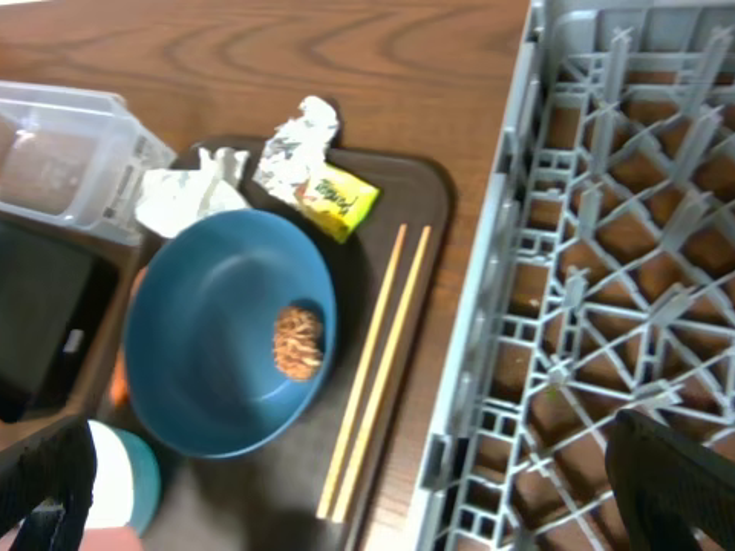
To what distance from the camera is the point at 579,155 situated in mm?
378

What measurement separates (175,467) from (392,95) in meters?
0.390

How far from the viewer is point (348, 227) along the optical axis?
0.434 metres

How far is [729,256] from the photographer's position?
33.4 cm

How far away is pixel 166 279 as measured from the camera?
447 mm

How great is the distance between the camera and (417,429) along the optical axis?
0.375 metres

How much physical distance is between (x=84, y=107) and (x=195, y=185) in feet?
0.487

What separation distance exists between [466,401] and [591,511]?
10.9 cm

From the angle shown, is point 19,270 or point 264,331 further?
point 19,270

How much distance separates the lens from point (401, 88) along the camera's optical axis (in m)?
0.467

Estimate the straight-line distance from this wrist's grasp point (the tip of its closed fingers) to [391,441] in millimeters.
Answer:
298

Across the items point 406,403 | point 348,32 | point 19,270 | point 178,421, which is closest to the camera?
point 406,403

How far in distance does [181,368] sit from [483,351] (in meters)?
0.275

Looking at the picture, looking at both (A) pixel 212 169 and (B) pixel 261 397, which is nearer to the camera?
(B) pixel 261 397

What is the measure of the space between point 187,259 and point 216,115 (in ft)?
0.597

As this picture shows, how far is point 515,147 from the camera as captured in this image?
320mm

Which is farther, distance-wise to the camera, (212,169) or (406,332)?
(212,169)

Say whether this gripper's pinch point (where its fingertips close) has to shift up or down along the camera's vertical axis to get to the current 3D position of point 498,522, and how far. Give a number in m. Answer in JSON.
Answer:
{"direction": "down", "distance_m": 0.127}

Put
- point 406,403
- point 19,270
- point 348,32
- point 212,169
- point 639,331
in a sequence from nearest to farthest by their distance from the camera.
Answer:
point 639,331 < point 406,403 < point 212,169 < point 348,32 < point 19,270

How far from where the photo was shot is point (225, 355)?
0.443 meters

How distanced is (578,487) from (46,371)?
0.466 m

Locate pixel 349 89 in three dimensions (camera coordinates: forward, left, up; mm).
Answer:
(486, 17, 182)

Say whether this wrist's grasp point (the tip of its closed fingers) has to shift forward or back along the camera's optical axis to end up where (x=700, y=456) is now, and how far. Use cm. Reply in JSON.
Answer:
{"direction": "back", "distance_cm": 2.0}

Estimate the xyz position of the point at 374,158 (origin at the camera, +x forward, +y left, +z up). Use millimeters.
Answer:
(447, -6, 105)

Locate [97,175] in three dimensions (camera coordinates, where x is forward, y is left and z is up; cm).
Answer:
(43.5, 24.1, 9.0)

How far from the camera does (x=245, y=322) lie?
0.446m

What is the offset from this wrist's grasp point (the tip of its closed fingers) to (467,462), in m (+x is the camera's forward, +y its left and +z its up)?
(0.247, -0.071, -0.094)
